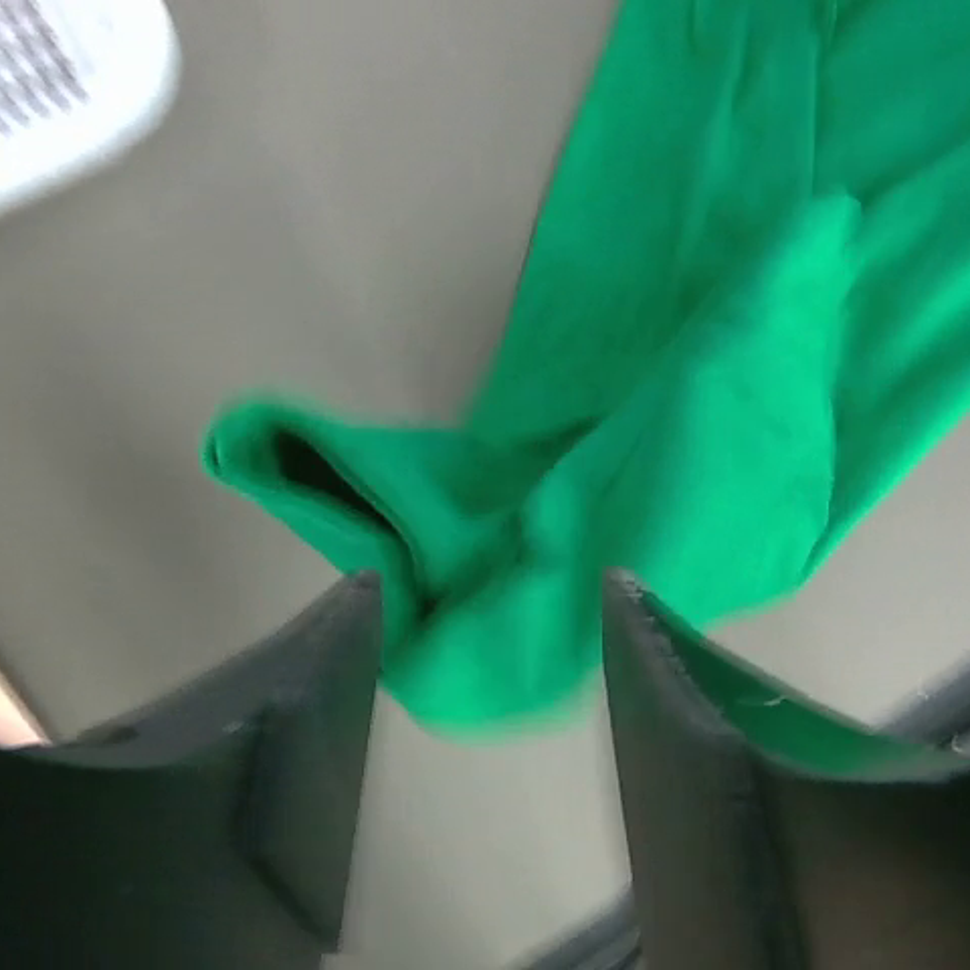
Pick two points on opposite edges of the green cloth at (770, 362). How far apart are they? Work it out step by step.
Real size ≈ 23.5 cm
Edges: (562, 154), (892, 484)
Size in the image = √((892 − 562)² + (484 − 154)²) = 467 px
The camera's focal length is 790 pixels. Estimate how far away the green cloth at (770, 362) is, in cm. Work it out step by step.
Depth = focal length × real size / size in the image = 790 × 23.5 / 467 = 39.8 cm
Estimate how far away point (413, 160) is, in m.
0.394
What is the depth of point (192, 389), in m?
0.384
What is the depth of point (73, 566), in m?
0.380
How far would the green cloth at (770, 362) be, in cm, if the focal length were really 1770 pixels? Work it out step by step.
Depth = focal length × real size / size in the image = 1770 × 23.5 / 467 = 89.1 cm
